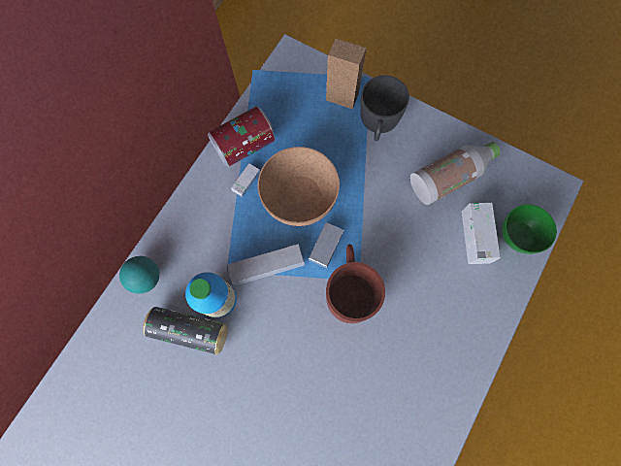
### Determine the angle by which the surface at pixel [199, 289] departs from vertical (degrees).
90

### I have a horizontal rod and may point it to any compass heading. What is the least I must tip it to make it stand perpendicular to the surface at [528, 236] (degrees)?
88

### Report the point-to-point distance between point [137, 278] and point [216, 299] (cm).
15.8

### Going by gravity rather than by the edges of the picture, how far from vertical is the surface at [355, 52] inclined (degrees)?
90

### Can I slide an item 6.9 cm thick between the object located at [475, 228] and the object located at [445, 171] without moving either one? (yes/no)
no

